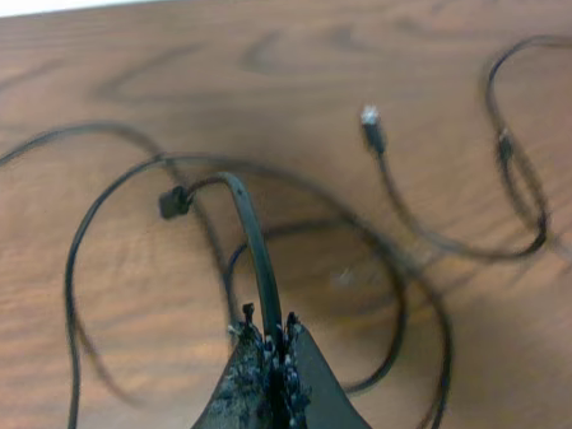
### Estimate the distance between the camera and the surface at column 488, row 341. (Unit: centimetres) Reply in plain English.
It's roughly 31.8 centimetres from the lens.

### Based on this photo, what's the distance between the surface at column 488, row 341 and the surface at column 398, row 376, in centimetres? Reply in plain English.
Straight line: 7.8 centimetres.

### How far away from the viewer does the surface at column 23, row 141 sit, in centimetres? Reply in plain English.
That's 32.1 centimetres.

### nearer the camera? the surface at column 283, row 110 or the surface at column 398, row 376
Reply in plain English.
The nearer one is the surface at column 398, row 376.

### distance camera the surface at column 243, row 91
(Unit: centimetres) Reply in plain English.
Maybe 37.2 centimetres.

### Estimate the distance that separates the surface at column 301, row 407 and the surface at column 283, row 110. (Unit: centimetres) Reply in plain English.
33.1 centimetres or so.

### Give me the range from the camera to the surface at column 152, row 281. (Unit: centimetres) Reply in plain English.
Estimated at 29.7 centimetres.

### Measure the surface at column 23, row 141 to the surface at column 243, row 91, straight line. (Unit: centimetres) Reply in plain English.
Around 18.8 centimetres.

